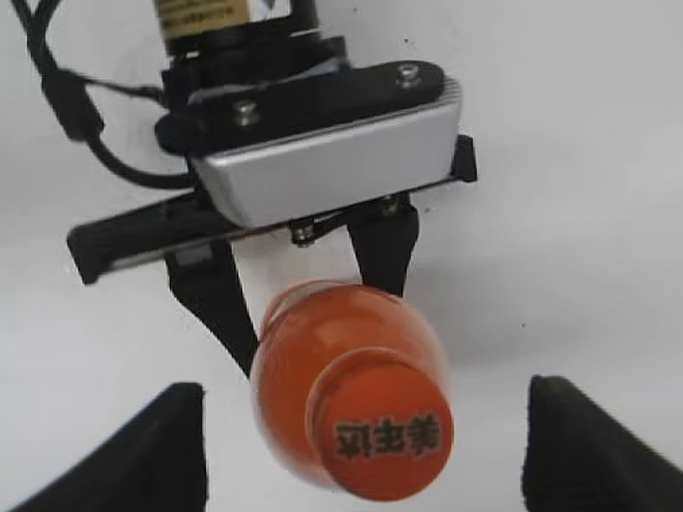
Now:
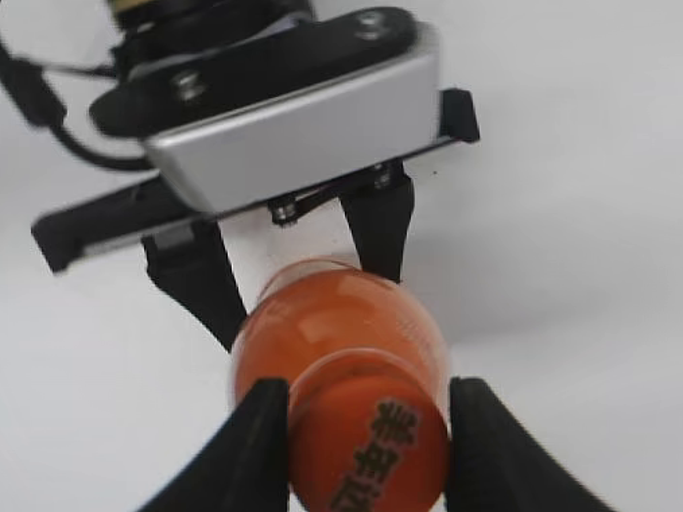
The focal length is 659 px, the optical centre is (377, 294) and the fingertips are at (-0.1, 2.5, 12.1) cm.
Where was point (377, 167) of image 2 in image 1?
[387, 198]
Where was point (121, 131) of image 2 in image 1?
[178, 149]
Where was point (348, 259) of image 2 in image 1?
[352, 281]
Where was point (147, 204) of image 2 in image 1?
[177, 221]
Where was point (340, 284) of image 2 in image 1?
[351, 298]
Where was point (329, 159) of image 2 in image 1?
[358, 184]
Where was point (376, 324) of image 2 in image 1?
[386, 329]
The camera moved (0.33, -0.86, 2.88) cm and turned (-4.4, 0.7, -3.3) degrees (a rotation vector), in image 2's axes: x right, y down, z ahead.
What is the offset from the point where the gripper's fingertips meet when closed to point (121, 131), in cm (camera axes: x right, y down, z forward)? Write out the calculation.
Match in image 1: (178, 149)
Lens distortion: small
With the camera's turn undone = (178, 149) rotated by (4.4, -0.7, 3.3) degrees = (175, 82)
Shift in x = 175 - 121 = 54 px
Pixels from centre = 175 - 377 = -202 px
Depth = (focal length × move right - pixels from centre × move ahead) / shift = (659 × 0.33 - (-202) × 2.88) / 54 = (217.47 - (-581.76)) / 54 = 799.23 / 54 = 14.8 cm
Right of the camera = (x - centre x) × depth / focal length = (121 - 377) × 14.8 / 659 = -5.7 cm
Down from the camera = (y - centre y) × depth / focal length = (131 - 294) × 14.8 / 659 = -3.7 cm
Offset = (right, down, depth) - fingertips = (-5.7, -3.7, 14.8) - (-0.1, 2.5, 12.1) = (-5.6, -6.2, 2.7) cm
If I closed now, would that point be between the fingertips? no
